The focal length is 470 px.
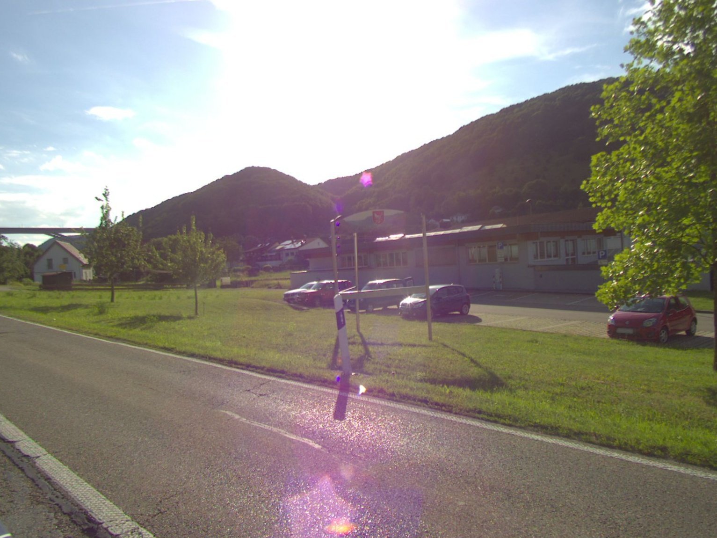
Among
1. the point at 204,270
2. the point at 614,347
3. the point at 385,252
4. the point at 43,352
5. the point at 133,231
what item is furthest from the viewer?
the point at 385,252

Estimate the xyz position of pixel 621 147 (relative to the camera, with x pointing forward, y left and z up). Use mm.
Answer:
(9766, -5337, 2397)

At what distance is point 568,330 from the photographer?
19.1 meters

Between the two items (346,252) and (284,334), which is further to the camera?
(346,252)

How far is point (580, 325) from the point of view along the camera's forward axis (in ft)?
66.4

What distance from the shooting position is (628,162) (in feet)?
29.3

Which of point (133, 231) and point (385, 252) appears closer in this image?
point (133, 231)

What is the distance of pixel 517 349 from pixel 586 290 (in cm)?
2386

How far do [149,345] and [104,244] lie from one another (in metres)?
22.5

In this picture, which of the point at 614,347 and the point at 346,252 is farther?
the point at 346,252

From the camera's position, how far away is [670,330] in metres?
15.7

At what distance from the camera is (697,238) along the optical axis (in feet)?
33.7

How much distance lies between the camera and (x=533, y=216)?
63106mm

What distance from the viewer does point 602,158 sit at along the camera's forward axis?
8.81 m

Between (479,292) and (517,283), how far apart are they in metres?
2.96

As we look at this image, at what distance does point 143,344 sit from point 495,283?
3196 cm

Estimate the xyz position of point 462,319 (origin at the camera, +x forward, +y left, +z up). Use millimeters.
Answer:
(23551, -5158, -2455)

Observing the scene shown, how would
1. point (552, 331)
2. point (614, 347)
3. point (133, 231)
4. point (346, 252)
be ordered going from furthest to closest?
1. point (346, 252)
2. point (133, 231)
3. point (552, 331)
4. point (614, 347)

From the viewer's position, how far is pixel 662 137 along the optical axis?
8.70 meters

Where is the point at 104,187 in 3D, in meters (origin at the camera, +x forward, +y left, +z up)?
(28.91, 16.22, 5.06)

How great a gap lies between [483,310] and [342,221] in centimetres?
1678

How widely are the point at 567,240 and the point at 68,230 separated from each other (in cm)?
3681

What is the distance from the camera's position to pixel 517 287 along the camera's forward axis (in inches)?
1451
